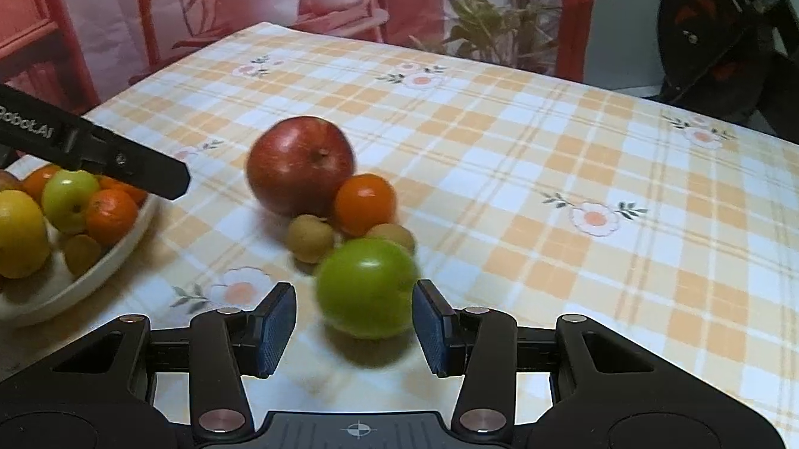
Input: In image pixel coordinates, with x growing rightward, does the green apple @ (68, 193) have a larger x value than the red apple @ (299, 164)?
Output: no
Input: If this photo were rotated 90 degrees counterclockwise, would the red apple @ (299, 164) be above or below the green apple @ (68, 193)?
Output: above
